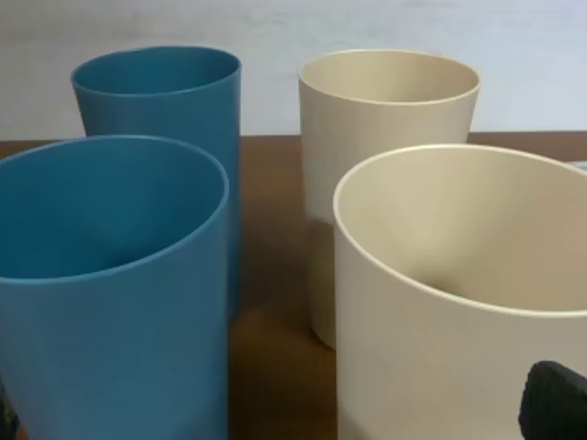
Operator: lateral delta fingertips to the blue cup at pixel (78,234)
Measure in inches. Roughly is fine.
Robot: 3 inches left
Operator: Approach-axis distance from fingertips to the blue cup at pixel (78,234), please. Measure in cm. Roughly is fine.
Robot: 11 centimetres
